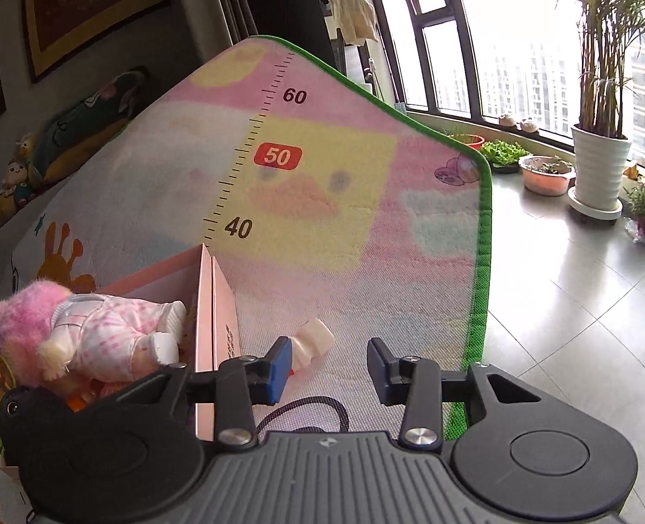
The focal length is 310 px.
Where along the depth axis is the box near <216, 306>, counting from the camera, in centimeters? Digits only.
22.9
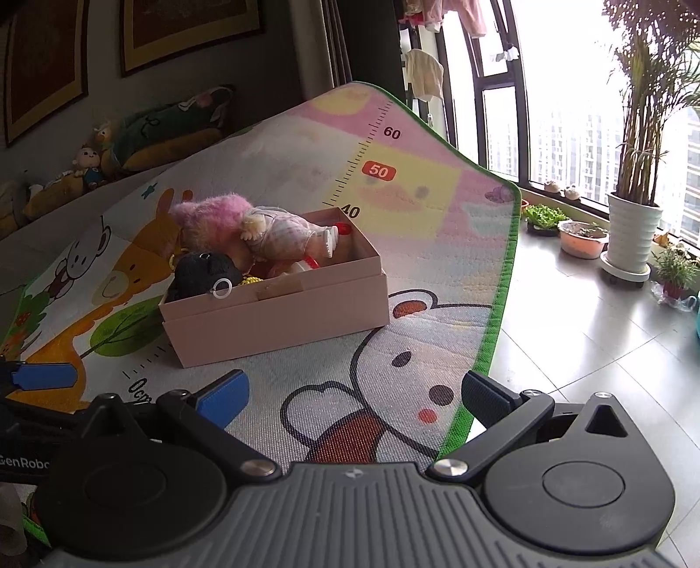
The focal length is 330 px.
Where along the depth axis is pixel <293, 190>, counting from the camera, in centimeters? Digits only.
53.3
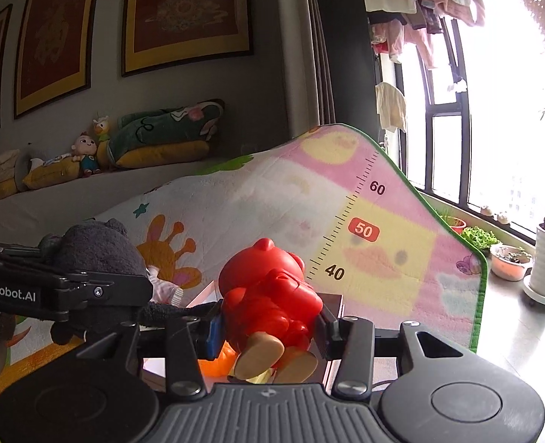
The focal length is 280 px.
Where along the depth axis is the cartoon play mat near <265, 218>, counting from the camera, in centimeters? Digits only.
52.9
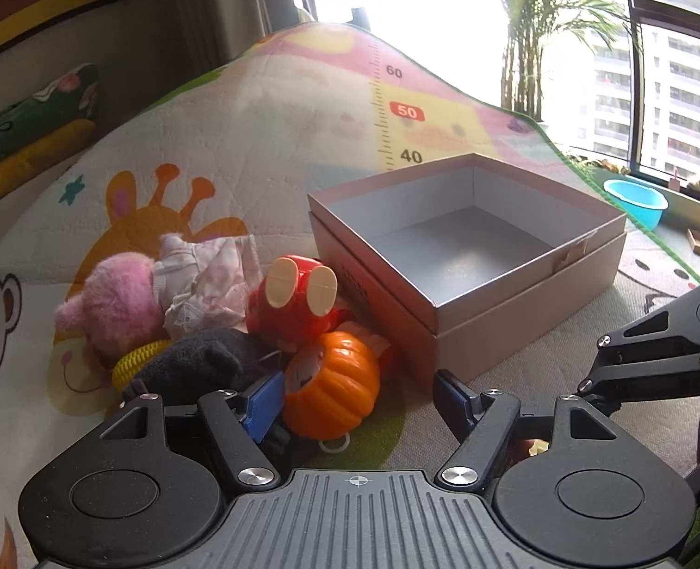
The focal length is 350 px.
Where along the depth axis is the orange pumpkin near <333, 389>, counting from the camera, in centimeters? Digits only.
15.6
